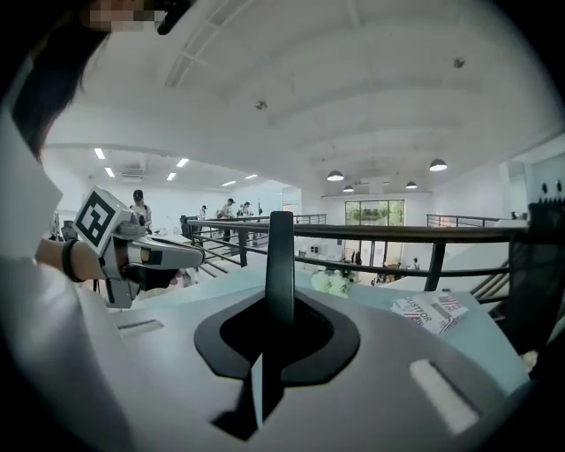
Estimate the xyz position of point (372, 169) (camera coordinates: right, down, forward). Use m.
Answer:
(3.941, -2.233, 4.966)

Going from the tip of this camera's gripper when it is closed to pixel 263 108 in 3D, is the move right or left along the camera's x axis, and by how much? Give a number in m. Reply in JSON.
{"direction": "left", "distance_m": 0.311}

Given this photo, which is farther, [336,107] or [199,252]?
[336,107]

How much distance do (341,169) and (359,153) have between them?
1288 millimetres

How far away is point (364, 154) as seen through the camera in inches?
162.02

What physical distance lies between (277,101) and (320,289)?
141.67 inches

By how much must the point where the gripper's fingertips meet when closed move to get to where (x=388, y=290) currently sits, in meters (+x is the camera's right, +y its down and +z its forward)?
(0.463, 0.252, 0.330)

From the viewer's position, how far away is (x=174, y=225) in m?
5.214

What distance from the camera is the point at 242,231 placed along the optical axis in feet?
3.877

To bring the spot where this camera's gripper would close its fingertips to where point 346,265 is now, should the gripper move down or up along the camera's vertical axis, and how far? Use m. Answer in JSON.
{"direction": "down", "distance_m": 0.206}

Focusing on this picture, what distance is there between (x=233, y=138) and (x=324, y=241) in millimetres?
6188

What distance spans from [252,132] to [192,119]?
1442 mm

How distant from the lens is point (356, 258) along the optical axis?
6141mm

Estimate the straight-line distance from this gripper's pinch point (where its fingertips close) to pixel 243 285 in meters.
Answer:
0.557

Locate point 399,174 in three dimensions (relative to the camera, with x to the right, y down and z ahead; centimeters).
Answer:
(506.5, -197.0, 446.0)

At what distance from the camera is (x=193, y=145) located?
203.1cm

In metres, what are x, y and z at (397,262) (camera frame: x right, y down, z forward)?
(5.212, 1.939, 4.720)

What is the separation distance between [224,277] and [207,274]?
1566mm

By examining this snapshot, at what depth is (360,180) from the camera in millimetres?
5473

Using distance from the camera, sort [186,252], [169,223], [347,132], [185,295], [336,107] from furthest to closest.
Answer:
[169,223] → [347,132] → [336,107] → [185,295] → [186,252]

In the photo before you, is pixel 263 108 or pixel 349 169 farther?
pixel 349 169

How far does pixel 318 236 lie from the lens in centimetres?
76.3

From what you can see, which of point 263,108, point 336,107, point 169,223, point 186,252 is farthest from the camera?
point 169,223

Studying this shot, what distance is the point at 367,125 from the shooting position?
284.2 cm

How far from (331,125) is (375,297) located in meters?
4.149

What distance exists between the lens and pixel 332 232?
2.310 feet

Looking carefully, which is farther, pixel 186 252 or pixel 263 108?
pixel 263 108
